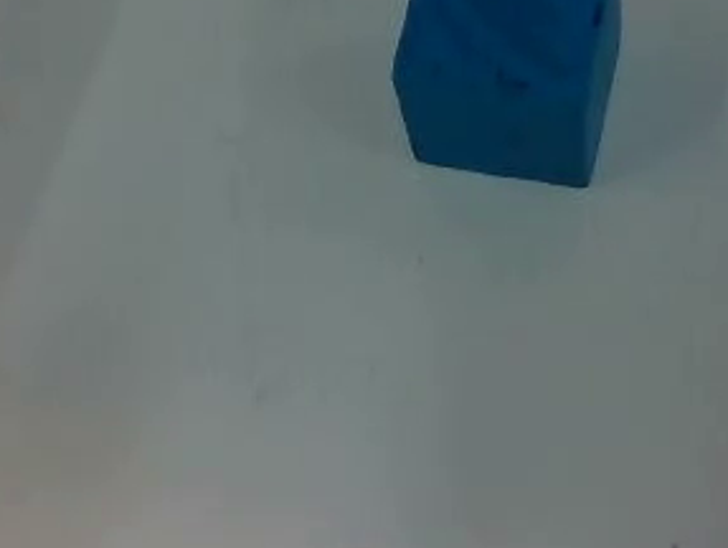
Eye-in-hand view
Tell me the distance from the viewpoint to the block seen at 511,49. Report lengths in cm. It's roughly 37.5cm from the lens.
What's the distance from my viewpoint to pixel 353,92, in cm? Maybe 43.9cm.
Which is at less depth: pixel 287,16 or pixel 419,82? Pixel 419,82 is nearer.
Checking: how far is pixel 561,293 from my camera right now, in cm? Approximately 40.6cm.
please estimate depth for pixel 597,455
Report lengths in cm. 38.7cm, roughly.
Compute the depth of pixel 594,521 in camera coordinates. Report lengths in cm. Maybe 38.1cm.
